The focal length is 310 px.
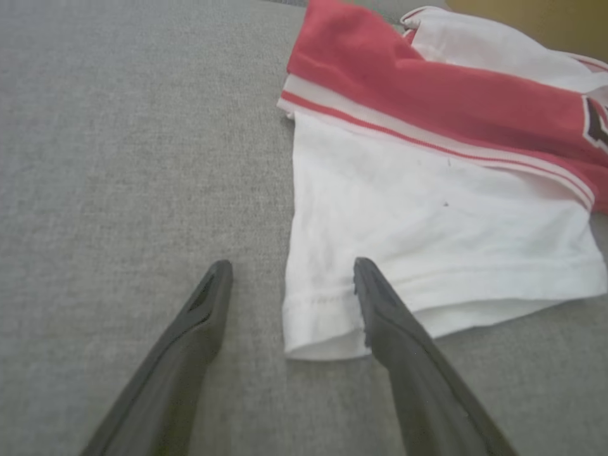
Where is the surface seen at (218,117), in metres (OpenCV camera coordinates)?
(-0.040, -0.051, 0.144)

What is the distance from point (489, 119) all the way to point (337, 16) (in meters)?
0.087

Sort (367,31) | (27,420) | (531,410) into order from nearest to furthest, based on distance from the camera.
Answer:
(27,420) < (531,410) < (367,31)

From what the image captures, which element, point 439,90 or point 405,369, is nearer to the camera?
point 405,369

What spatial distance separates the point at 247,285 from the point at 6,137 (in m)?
0.110

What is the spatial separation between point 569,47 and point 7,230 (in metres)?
0.752

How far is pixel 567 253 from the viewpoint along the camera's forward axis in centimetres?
12.7

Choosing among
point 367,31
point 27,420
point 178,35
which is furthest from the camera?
point 178,35

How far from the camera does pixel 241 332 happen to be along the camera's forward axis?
9.2 cm

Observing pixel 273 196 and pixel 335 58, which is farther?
pixel 335 58

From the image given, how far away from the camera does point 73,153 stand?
114 mm

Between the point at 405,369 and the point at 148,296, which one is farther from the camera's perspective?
the point at 148,296

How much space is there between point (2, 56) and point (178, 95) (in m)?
0.089

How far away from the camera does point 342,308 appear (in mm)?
98

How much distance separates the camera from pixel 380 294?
0.288 feet

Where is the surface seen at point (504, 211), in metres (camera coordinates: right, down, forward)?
(0.084, -0.007, 0.133)

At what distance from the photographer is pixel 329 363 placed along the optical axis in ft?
0.308

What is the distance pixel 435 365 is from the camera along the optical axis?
0.219ft

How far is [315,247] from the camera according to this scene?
11.1cm

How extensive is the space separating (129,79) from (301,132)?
88 mm

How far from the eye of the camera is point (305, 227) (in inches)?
4.58

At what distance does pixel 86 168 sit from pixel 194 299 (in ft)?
0.233

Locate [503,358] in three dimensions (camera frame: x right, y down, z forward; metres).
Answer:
(0.071, 0.047, 0.110)
